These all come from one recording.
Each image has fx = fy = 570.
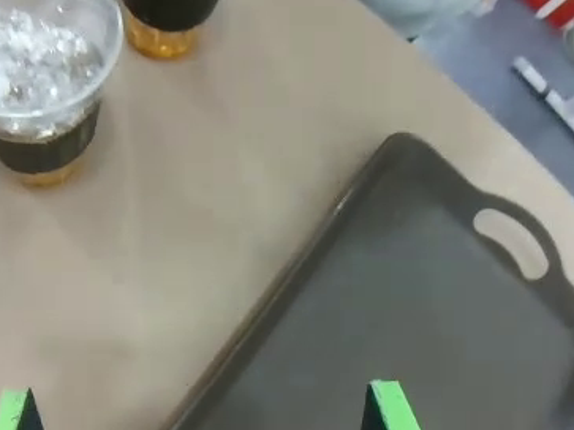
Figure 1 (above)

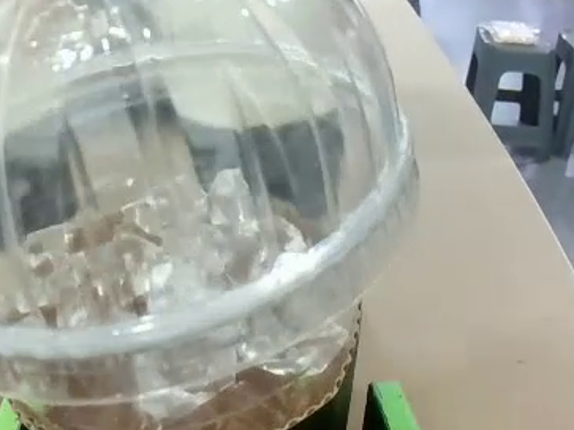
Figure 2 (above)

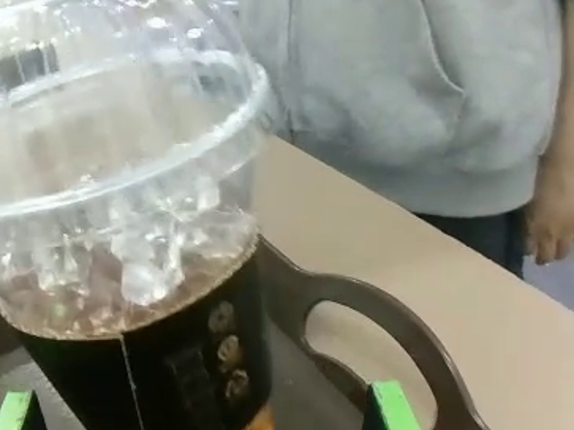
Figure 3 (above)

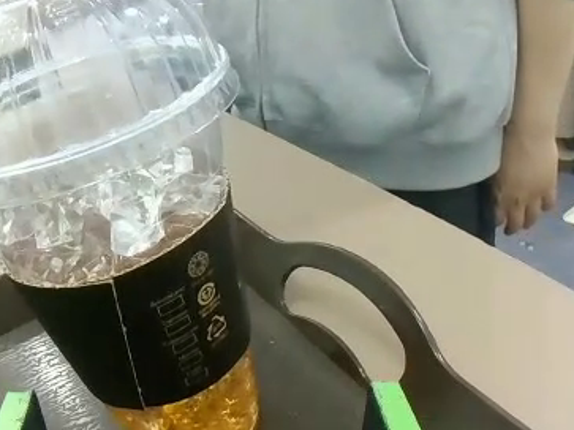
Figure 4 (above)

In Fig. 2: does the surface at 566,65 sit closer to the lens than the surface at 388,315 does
no
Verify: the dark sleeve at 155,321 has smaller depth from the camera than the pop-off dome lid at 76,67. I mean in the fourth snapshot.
no
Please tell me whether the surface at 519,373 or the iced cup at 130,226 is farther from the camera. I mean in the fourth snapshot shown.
In terms of distance to the camera, between the surface at 519,373 and the iced cup at 130,226 the larger belongs to the surface at 519,373.
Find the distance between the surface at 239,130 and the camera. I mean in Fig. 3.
In camera coordinates, the surface at 239,130 has a depth of 0.116 m.
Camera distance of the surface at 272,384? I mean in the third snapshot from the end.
The camera is separated from the surface at 272,384 by 0.085 m.
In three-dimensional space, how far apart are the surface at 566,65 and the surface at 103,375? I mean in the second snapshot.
The direct distance between the surface at 566,65 and the surface at 103,375 works out to 2.153 m.
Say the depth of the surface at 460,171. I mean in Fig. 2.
Relative to the camera, the surface at 460,171 sits at a depth of 0.341 m.
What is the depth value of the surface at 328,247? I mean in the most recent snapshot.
The surface at 328,247 sits 0.268 m from the camera.
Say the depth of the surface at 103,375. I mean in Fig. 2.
The photo places the surface at 103,375 at a depth of 0.064 m.
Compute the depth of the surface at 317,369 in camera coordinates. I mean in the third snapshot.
The camera sees the surface at 317,369 at a depth of 0.252 m.
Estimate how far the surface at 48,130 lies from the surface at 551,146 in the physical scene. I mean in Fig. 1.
The vector from the surface at 551,146 to the surface at 48,130 has a length of 1.879 m.
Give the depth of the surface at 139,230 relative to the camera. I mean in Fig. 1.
The surface at 139,230 appears at a camera distance of 0.376 m.
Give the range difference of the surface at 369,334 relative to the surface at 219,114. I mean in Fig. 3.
Behind the surface at 219,114, at a greater camera distance, sits the surface at 369,334, by 0.148 m.
